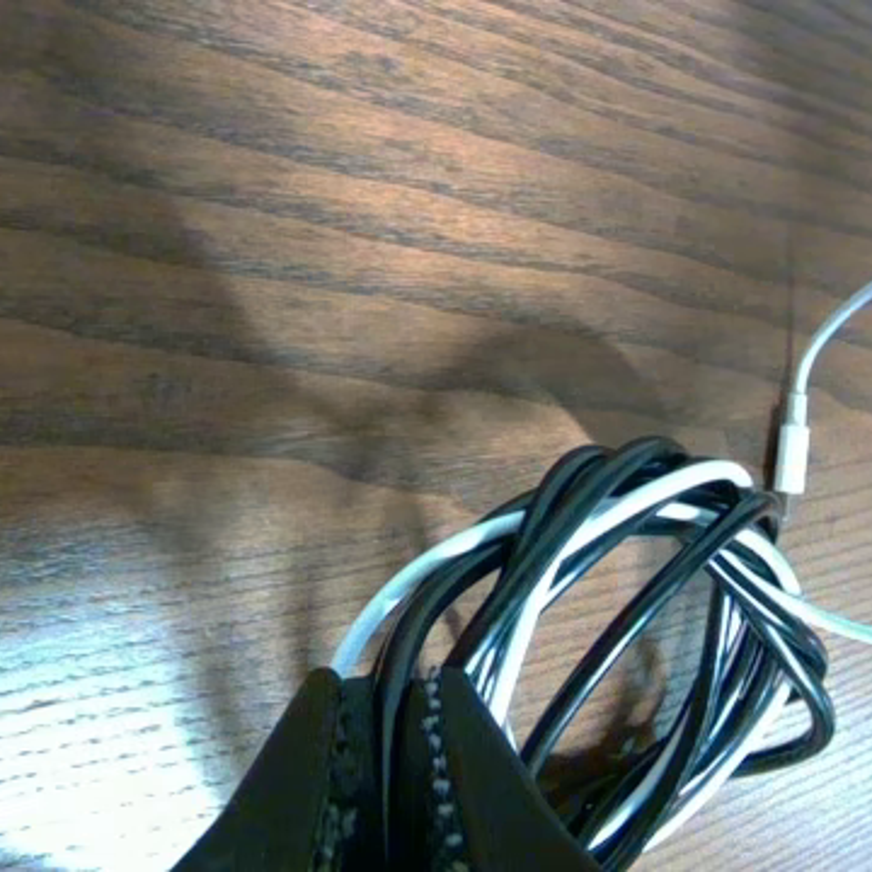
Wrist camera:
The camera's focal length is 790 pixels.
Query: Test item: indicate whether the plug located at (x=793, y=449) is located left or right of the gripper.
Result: Right, as far as I can tell.
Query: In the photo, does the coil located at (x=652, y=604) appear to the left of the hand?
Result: no
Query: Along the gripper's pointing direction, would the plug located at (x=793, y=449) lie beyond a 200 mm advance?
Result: no
